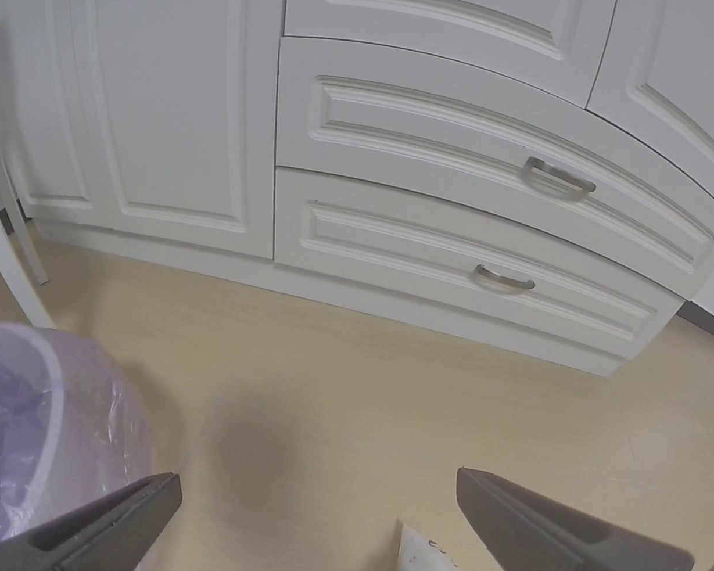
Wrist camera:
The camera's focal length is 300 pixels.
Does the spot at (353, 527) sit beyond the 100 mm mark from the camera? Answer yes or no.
Yes.
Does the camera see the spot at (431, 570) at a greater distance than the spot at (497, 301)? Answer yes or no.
No.
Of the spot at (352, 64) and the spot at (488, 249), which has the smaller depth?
The spot at (352, 64).
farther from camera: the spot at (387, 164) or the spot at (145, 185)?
The spot at (145, 185).
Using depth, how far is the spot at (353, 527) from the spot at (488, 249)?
442 mm.
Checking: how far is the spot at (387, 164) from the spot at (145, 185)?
445 mm.
